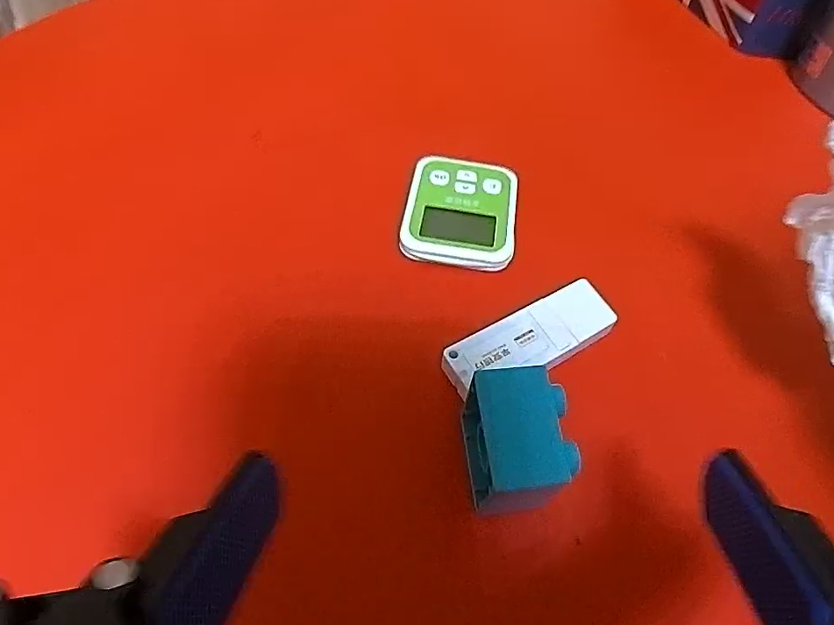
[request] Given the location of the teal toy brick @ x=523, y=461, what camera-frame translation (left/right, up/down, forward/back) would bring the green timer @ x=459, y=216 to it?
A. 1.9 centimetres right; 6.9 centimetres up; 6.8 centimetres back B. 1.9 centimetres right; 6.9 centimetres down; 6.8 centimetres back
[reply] B.
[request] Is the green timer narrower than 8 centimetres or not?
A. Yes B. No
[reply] A.
